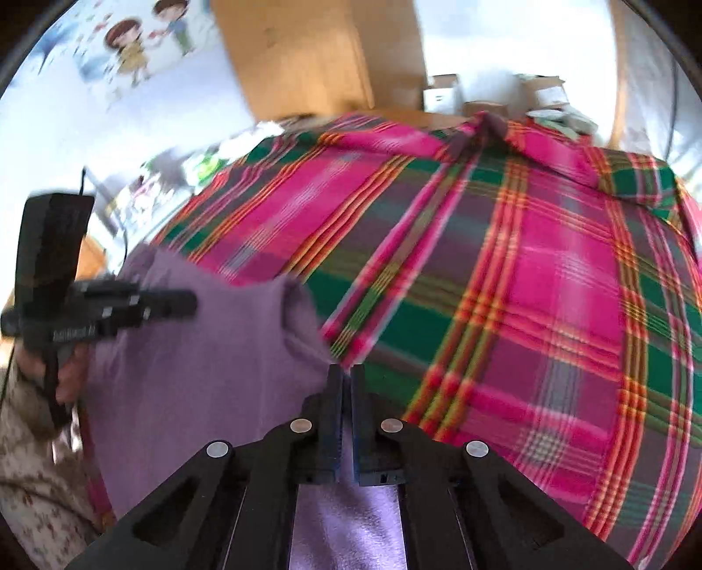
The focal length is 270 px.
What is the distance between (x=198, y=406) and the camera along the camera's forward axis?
0.462 feet

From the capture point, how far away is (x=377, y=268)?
7.73 inches

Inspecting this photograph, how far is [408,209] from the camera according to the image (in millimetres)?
230

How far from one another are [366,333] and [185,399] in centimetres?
12.8

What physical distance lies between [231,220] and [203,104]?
4.301 ft

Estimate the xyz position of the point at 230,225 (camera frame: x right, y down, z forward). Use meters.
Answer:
(-0.143, -0.091, 0.292)

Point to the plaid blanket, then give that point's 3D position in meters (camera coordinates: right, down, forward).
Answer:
[504,272], at (0.109, -0.021, 0.169)

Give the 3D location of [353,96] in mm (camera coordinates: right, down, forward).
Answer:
(13, -789, 823)

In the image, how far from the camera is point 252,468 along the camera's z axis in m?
0.064

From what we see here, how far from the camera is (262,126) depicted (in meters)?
0.596

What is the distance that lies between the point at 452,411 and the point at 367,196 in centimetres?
21.0

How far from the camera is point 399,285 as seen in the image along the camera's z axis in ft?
0.601

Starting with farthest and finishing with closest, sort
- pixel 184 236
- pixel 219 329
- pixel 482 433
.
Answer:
pixel 184 236 → pixel 219 329 → pixel 482 433

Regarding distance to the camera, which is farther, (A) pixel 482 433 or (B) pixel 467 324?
(B) pixel 467 324

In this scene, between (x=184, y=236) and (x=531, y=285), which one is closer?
(x=531, y=285)

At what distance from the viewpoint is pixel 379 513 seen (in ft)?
0.301

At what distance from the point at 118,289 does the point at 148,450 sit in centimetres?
13.6

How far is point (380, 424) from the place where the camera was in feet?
0.272
